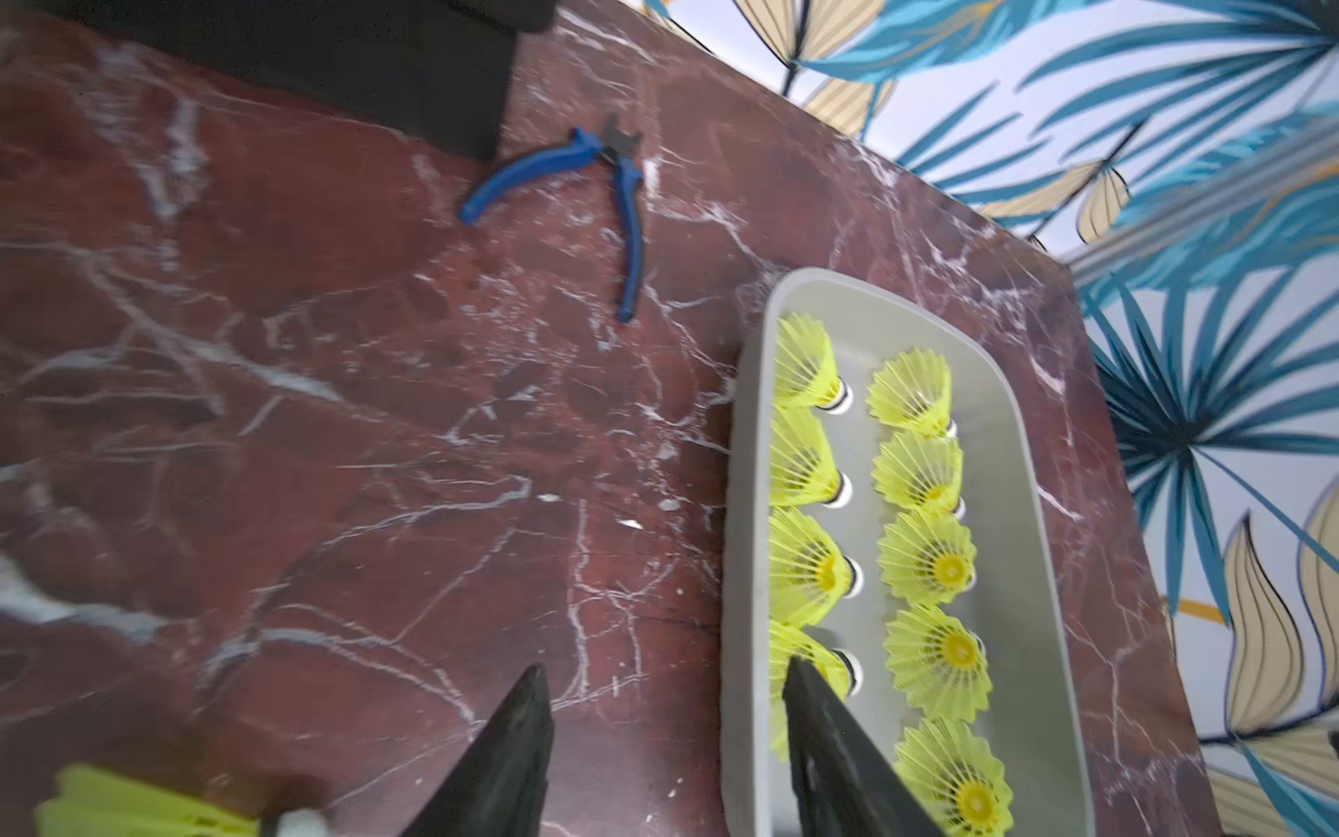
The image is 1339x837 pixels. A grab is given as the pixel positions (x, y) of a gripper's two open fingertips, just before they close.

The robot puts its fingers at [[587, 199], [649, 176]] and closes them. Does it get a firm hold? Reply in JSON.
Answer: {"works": true}

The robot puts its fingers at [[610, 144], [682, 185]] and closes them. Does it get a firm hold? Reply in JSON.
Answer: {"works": false, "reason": "finger_hits_object"}

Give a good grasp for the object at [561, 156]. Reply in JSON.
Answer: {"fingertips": [[603, 235], [651, 294]]}

